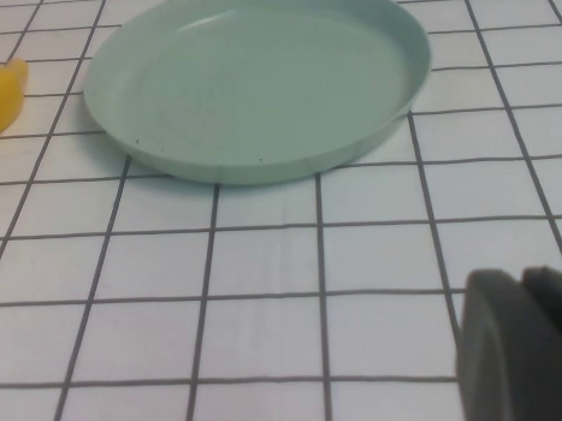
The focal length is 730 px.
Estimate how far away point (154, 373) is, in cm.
27.9
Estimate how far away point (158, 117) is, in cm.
40.5
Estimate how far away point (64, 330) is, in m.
0.30
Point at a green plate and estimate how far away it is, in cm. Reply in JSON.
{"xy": [250, 82], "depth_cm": 42.3}
